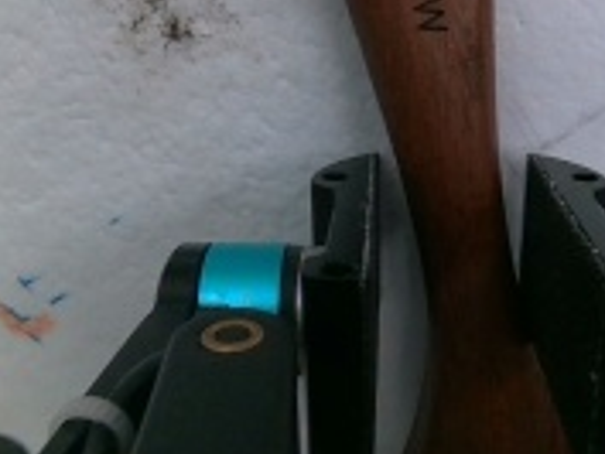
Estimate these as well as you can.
viewer distance to the wooden spoon located at 435,32: 8 cm
point 405,59 camera range: 8 cm
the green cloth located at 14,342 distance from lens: green cloth not found
